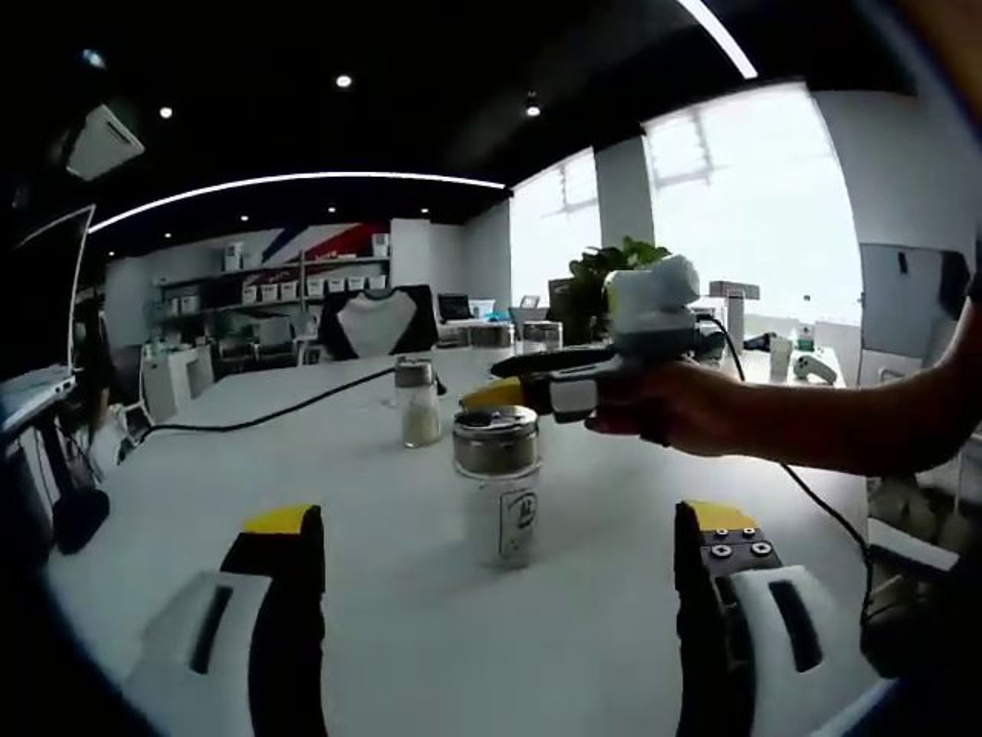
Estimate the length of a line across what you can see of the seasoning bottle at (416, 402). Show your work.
Actual size ~ 4.1 cm
Edges: (398, 404), (437, 400)
Size in the image = sqrt((437 - 398)**2 + (404 - 400)**2) = 39 px
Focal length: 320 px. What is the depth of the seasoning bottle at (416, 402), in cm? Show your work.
Distance = focal length * actual size / size in the image = 320 * 4.1 / 39 = 33.6 cm
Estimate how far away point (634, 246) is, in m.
0.874
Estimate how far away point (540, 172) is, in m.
3.417
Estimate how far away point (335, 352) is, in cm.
107.4
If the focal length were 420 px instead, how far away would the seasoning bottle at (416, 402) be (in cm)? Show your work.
Distance = focal length * actual size / size in the image = 420 * 4.1 / 39 = 44.2 cm
